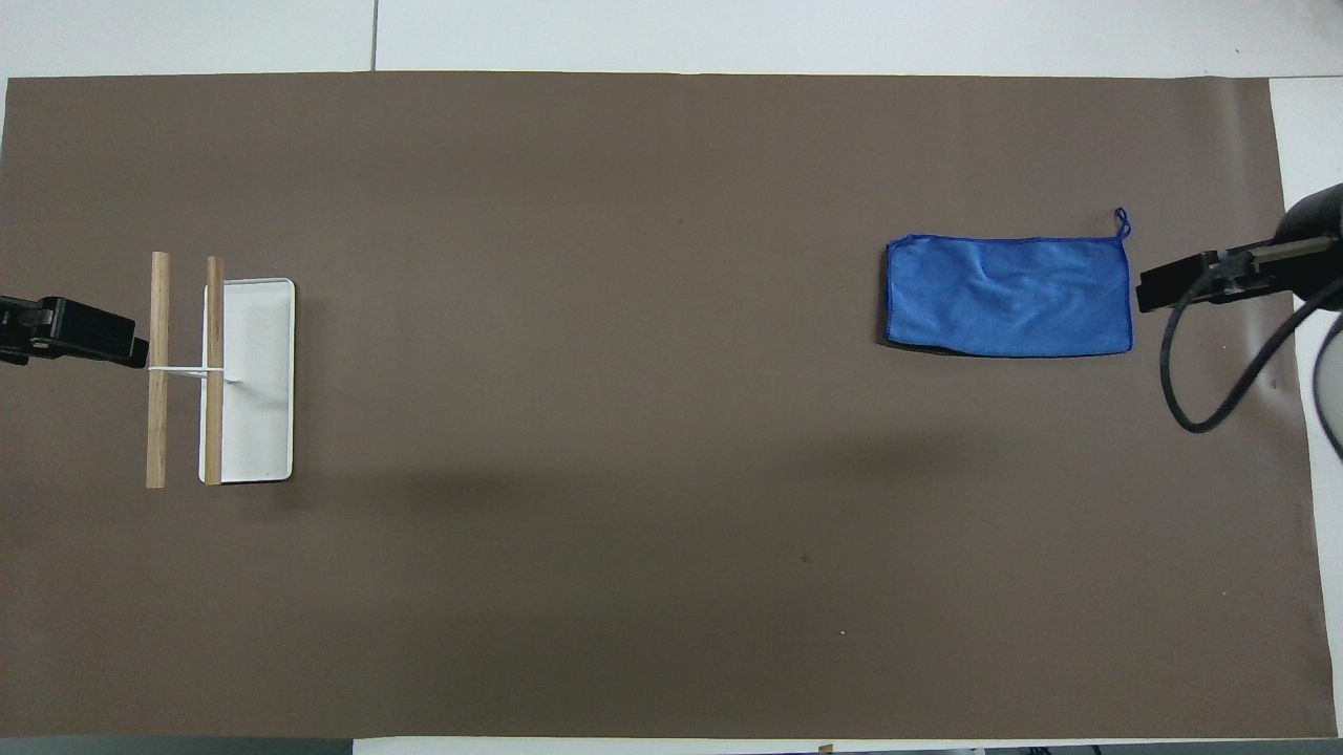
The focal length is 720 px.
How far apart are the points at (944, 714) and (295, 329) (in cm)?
87.6
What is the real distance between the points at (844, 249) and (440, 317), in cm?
49.7
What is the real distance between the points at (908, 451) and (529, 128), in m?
0.60
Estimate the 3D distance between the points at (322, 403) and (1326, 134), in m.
1.26
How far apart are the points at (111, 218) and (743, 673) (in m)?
0.94
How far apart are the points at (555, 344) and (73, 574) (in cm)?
61.9
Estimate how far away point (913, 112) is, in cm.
89.0
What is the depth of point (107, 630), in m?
0.82
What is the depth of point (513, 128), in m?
0.89
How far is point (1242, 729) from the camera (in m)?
0.81
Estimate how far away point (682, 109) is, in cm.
89.0
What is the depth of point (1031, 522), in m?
0.84
